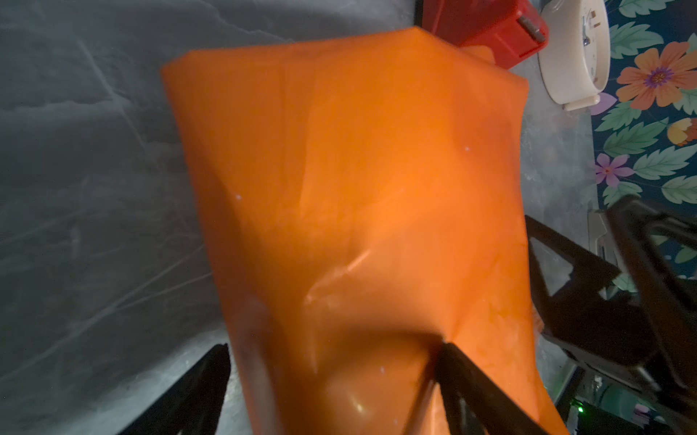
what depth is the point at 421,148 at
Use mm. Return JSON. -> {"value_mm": 75}
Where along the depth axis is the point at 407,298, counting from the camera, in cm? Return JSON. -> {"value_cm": 7.6}
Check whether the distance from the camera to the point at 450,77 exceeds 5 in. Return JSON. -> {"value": false}
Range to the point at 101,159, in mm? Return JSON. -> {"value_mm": 88}
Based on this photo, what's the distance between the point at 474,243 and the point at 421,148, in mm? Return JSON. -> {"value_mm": 41}
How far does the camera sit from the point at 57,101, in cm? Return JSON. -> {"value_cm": 8.2}
